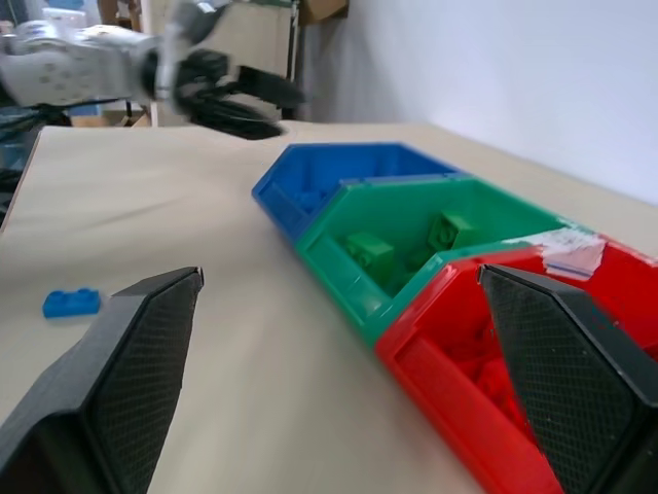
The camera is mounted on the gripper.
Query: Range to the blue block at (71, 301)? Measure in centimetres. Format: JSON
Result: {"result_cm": 27.0}
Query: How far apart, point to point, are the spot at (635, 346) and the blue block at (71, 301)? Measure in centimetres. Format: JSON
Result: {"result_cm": 30.0}
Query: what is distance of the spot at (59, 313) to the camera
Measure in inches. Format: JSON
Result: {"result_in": 10.5}
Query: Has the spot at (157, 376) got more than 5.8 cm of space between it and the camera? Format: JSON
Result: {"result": true}
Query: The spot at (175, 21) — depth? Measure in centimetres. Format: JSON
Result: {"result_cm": 30.6}
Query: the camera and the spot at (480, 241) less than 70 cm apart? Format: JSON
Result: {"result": true}
